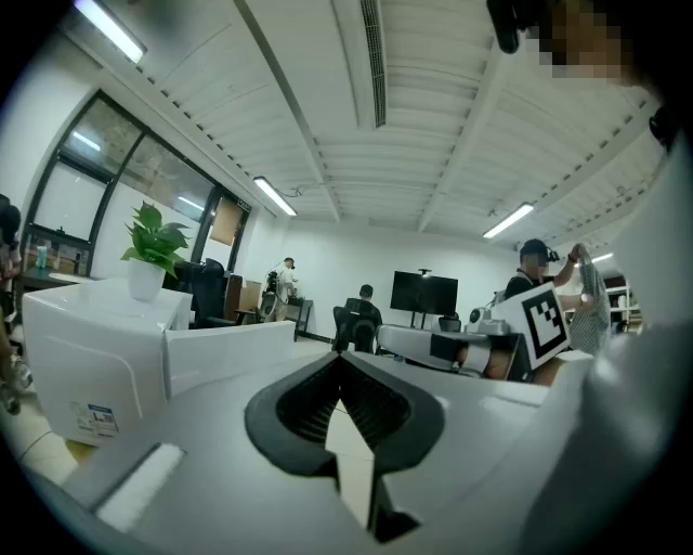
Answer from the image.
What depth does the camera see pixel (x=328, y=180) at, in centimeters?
245cm
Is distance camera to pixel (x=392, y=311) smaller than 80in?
no
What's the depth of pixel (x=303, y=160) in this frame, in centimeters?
209cm
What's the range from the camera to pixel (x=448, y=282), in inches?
109in
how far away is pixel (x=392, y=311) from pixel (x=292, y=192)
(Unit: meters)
3.13m
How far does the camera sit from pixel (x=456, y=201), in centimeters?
233cm
